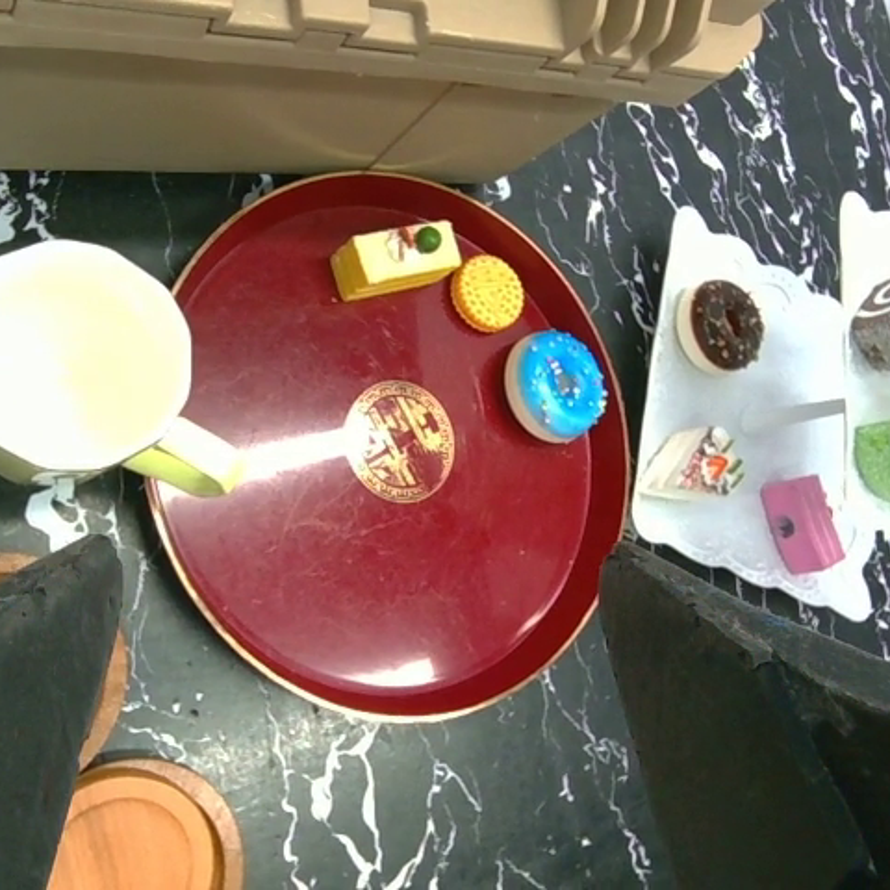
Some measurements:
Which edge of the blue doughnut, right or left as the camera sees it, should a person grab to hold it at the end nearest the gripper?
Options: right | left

left

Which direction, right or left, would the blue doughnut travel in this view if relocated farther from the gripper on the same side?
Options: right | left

right

